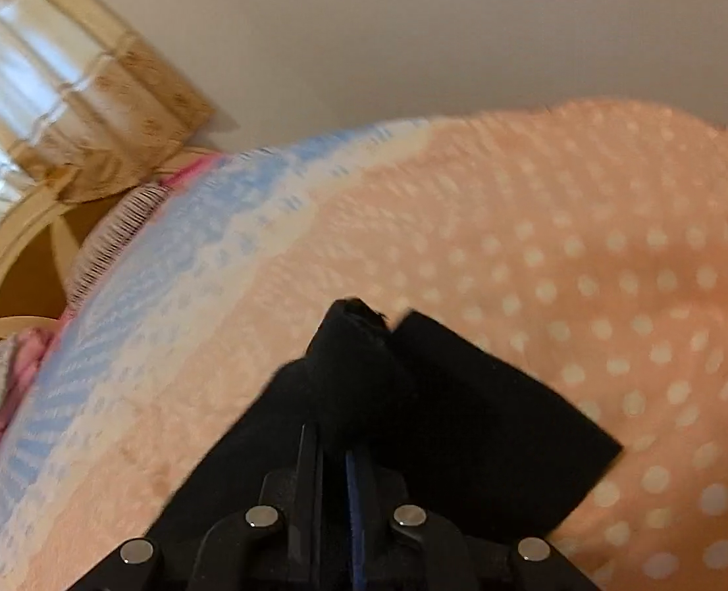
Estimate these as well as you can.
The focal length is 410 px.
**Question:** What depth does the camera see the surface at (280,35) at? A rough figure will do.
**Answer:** 5 ft

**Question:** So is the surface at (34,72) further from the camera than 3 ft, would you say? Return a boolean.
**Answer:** true

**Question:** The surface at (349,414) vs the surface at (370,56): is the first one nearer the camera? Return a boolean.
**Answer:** true

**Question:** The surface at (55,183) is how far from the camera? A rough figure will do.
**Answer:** 4 ft

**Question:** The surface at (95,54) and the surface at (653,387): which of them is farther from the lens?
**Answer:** the surface at (95,54)

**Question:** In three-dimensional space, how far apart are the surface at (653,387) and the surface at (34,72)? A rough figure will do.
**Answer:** 7 ft

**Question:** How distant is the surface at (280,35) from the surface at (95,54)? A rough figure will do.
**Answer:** 3 ft

